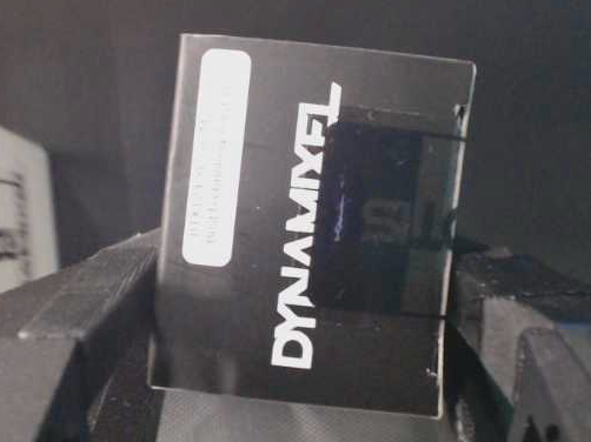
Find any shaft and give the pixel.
I don't see any shaft in this image.
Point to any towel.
I can't find the towel in this picture.
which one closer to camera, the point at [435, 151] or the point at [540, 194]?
the point at [435, 151]
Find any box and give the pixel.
[309, 227]
